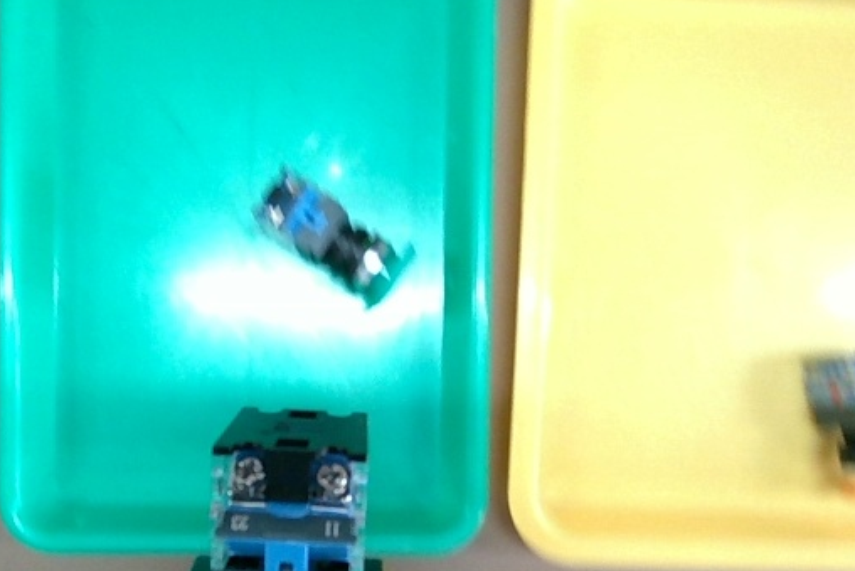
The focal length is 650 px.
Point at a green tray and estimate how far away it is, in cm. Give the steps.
Location: (165, 81)
Edge pixels: (1, 252), (489, 254)
Size in the image = sqrt((489 - 1)^2 + (254 - 252)^2) = 488 px
Real size: about 24.8 cm
Depth = focal length * real size / size in the image = 650 * 24.8 / 488 = 33.0 cm
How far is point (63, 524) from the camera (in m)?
0.339
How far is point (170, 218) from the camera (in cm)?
35.2
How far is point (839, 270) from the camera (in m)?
0.363
